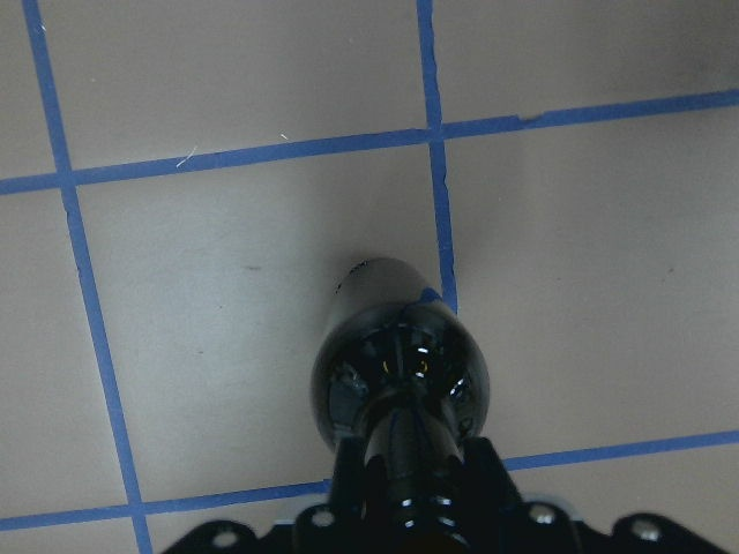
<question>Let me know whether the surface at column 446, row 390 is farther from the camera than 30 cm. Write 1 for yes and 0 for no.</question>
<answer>0</answer>
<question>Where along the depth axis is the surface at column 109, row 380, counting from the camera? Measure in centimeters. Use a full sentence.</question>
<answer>From where the picture was taken, the surface at column 109, row 380 is about 37.1 cm away.</answer>
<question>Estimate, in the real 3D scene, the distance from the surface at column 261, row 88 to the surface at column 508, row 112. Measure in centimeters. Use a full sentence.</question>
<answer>The surface at column 261, row 88 and the surface at column 508, row 112 are 15.8 cm apart.</answer>
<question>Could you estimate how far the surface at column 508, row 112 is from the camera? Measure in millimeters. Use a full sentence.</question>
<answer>Looking through the camera, the surface at column 508, row 112 is about 343 mm away.</answer>
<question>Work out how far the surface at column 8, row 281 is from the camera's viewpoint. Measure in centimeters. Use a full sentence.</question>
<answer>From the viewpoint of this photo, the surface at column 8, row 281 is 35.7 cm away.</answer>
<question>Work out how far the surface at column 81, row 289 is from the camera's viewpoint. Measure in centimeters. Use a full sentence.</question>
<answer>Looking through the camera, the surface at column 81, row 289 is about 35.9 cm away.</answer>
